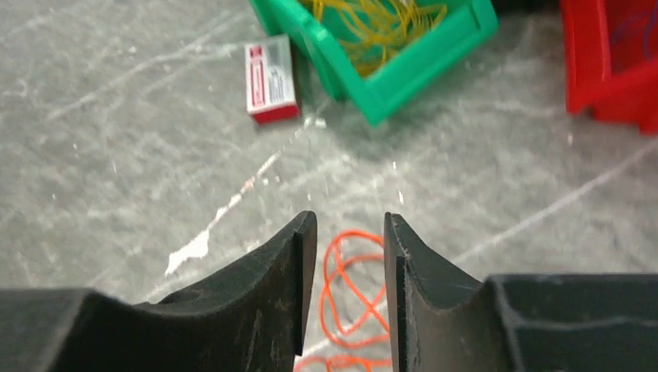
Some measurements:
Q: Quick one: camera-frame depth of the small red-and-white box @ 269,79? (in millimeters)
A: About 322 millimeters
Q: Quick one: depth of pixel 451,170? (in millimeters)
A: About 278 millimeters
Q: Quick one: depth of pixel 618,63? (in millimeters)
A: About 278 millimeters
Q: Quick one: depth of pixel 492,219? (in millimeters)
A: About 259 millimeters
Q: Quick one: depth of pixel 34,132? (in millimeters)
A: About 374 millimeters
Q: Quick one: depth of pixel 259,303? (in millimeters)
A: About 79 millimeters
